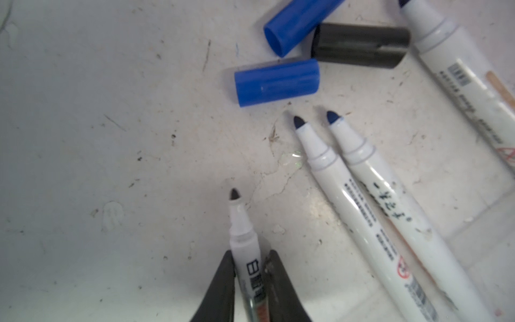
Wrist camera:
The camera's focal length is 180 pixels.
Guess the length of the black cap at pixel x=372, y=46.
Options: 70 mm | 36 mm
36 mm
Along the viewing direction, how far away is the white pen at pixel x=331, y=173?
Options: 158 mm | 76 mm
76 mm
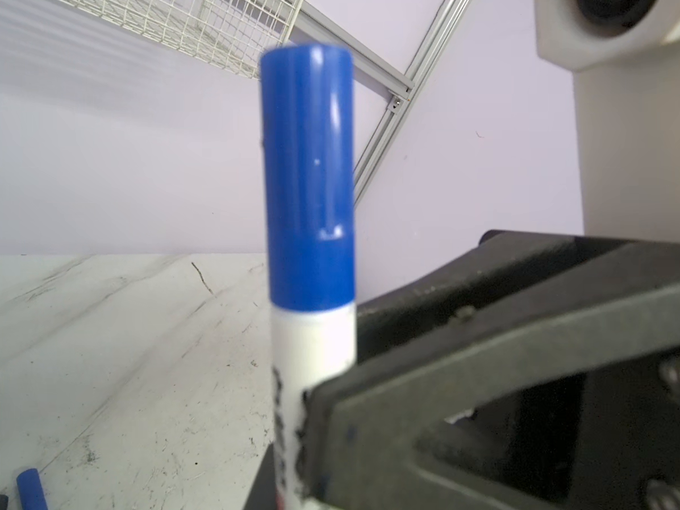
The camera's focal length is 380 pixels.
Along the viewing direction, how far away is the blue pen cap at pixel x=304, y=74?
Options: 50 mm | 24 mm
50 mm
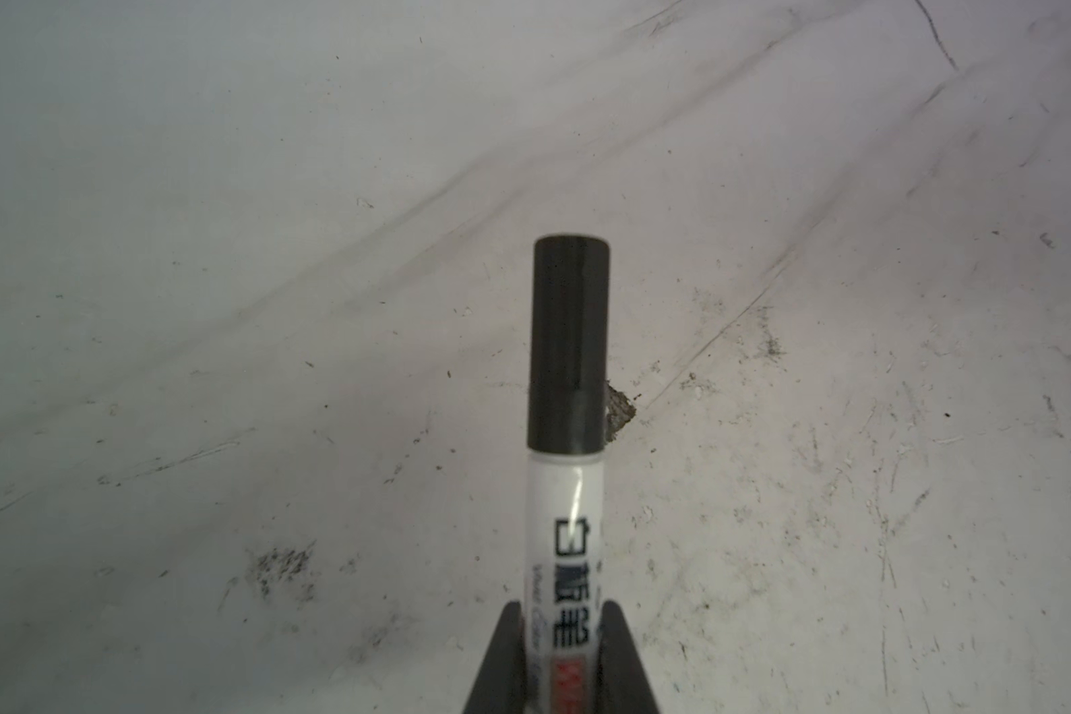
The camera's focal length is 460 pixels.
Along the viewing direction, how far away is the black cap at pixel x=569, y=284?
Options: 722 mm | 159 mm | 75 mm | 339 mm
75 mm
